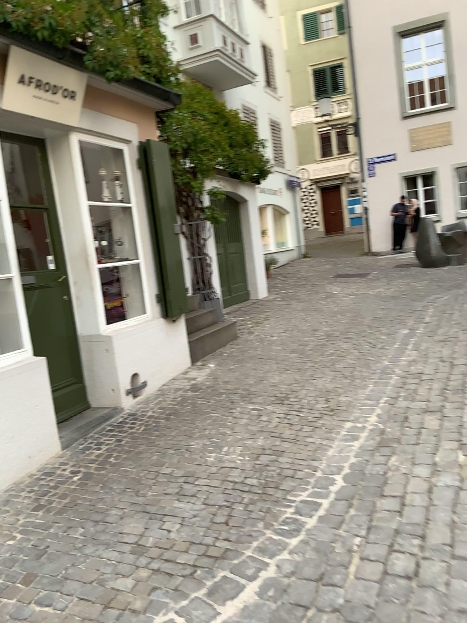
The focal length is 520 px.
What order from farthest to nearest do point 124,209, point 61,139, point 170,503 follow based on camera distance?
point 124,209
point 61,139
point 170,503

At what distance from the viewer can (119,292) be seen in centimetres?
480

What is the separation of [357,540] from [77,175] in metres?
3.44

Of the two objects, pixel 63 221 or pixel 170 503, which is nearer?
pixel 170 503

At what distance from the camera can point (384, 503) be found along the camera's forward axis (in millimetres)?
2574

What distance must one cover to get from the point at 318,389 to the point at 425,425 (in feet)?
3.83

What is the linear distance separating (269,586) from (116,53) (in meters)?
3.64

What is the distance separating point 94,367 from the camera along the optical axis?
4363mm

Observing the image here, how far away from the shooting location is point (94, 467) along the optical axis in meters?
3.36

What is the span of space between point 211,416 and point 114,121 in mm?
2638

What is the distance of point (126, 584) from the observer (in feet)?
7.17

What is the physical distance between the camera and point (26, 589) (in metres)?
2.22

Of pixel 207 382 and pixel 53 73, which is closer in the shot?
pixel 53 73

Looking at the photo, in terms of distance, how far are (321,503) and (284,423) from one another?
116 centimetres

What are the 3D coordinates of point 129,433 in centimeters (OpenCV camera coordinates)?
(-78, 92, 386)

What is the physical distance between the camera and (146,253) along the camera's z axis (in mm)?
4926

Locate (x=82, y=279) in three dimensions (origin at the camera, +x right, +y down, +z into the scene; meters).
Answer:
(-1.28, -0.25, 4.38)

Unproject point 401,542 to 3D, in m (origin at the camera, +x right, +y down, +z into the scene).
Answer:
(0.72, 1.01, 2.25)

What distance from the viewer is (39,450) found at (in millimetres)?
3480

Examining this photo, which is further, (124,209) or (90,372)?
(124,209)

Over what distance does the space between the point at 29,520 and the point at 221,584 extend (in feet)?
4.06

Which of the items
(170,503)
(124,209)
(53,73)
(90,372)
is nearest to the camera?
(170,503)

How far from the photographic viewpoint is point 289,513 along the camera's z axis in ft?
8.53
